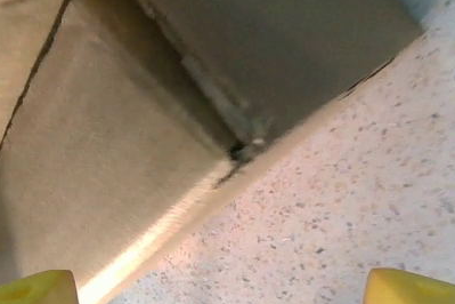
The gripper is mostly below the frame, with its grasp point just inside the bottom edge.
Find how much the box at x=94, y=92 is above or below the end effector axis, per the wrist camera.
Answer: Target offset 36 mm up.
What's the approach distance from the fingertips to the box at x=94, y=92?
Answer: About 22 mm along the axis.
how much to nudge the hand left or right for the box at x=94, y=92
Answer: 28 mm left.
